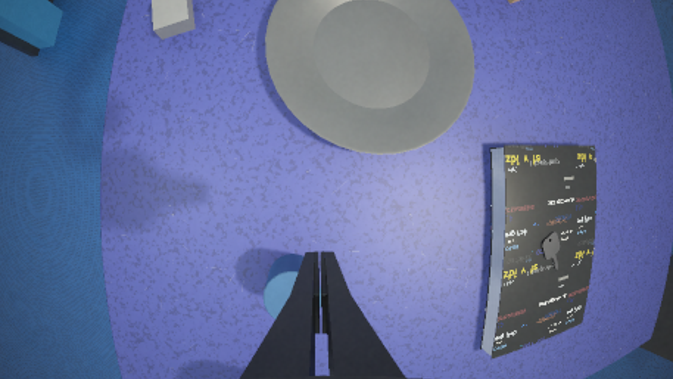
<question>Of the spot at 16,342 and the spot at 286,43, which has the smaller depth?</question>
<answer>the spot at 286,43</answer>
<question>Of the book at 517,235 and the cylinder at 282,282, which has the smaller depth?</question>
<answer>the cylinder</answer>
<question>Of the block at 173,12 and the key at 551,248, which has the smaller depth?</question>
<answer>the block</answer>
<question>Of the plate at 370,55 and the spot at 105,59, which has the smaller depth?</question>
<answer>the plate at 370,55</answer>
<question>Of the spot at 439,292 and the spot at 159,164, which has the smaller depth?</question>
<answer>the spot at 159,164</answer>
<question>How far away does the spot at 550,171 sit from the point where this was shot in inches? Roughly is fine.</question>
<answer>12 in</answer>
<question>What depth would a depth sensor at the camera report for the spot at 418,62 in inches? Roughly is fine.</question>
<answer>12 in</answer>
